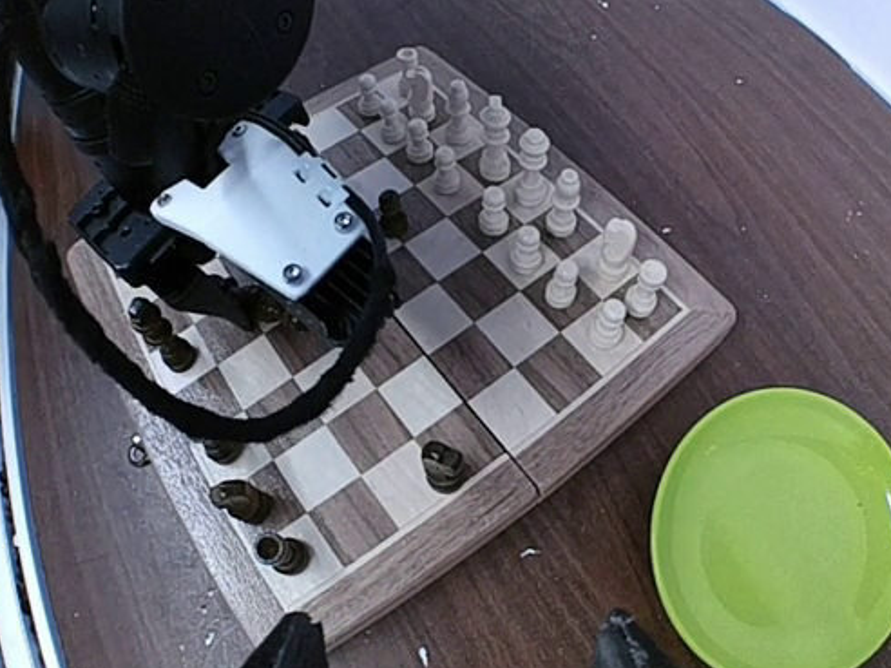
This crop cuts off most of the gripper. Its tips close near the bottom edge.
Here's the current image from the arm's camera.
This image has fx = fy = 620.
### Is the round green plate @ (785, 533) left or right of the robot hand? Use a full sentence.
The lateral correction needed for the round green plate is to the right.

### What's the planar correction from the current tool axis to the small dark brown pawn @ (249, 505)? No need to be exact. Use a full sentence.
Aligning the claw with the small dark brown pawn @ (249, 505) in the gripper's frame takes 8cm left and 8cm down.

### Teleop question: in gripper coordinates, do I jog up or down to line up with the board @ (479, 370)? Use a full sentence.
To aim directly at the board @ (479, 370), the end effector must shift, in its own frame, down.

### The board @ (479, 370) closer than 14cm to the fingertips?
No

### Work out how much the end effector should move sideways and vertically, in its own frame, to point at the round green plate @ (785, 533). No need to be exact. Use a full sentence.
To line the gripper up with the round green plate @ (785, 533) in its own frame, it should move 16cm right and 12cm down.

